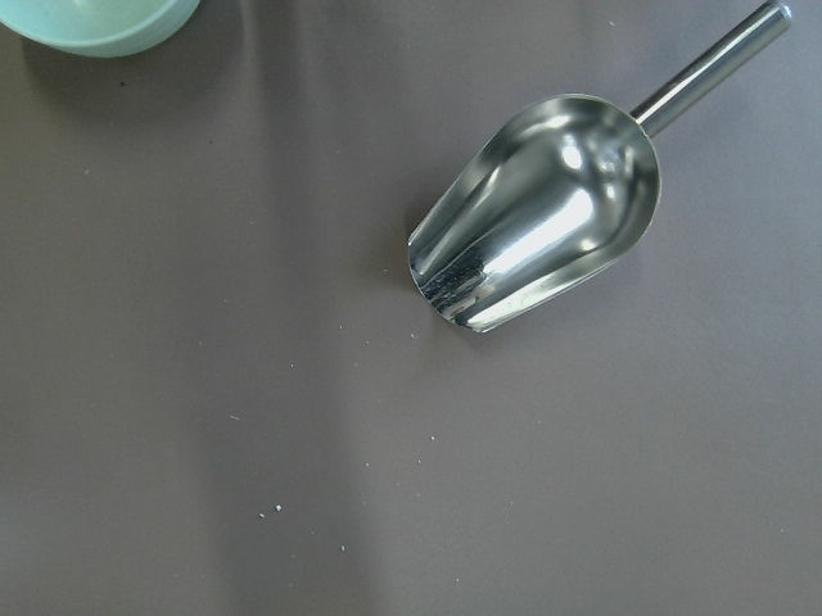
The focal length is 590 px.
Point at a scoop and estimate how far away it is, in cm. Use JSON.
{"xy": [540, 212], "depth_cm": 33.3}
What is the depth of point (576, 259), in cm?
33.1
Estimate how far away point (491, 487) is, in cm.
35.6
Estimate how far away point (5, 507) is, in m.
0.360
